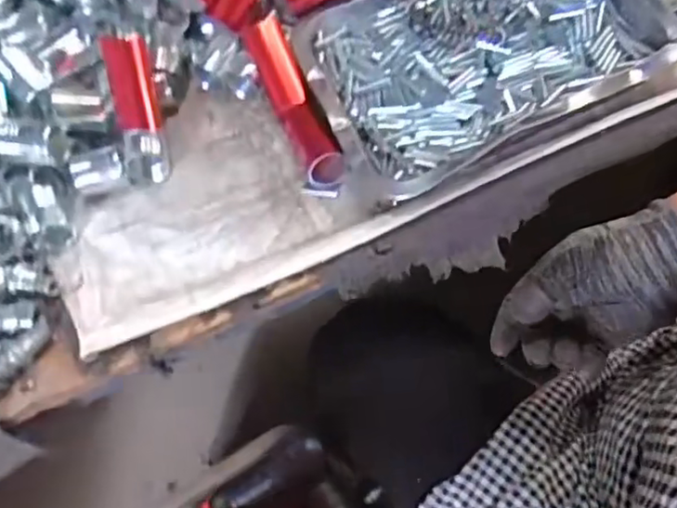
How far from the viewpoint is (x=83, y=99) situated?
523mm

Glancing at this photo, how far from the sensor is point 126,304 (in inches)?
18.01

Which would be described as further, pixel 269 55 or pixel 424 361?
pixel 424 361

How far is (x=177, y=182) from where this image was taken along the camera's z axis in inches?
19.88

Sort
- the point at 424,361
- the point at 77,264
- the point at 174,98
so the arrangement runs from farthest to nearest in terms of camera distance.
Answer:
the point at 424,361 → the point at 174,98 → the point at 77,264

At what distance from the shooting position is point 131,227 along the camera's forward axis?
0.490 m

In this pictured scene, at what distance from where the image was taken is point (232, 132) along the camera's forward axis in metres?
0.521

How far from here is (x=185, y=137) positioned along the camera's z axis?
1.761 feet

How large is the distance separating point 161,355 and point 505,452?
263 millimetres

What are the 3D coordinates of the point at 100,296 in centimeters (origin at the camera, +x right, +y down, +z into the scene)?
(-15.9, 3.4, 46.6)

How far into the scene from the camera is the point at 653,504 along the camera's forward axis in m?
0.240

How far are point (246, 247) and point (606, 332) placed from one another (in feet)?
0.854

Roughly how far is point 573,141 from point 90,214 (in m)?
0.353

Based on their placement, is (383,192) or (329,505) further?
(329,505)

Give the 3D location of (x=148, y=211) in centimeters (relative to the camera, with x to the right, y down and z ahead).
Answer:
(-13.3, -2.6, 49.6)

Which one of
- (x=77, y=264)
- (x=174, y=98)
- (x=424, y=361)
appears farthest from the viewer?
(x=424, y=361)

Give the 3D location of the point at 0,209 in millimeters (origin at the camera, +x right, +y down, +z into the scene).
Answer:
(-221, -24, 480)

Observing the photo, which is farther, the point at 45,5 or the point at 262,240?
the point at 45,5

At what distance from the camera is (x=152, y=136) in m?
0.499

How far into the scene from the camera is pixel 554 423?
0.478 meters

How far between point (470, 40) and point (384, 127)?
0.102m

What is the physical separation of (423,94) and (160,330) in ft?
0.833
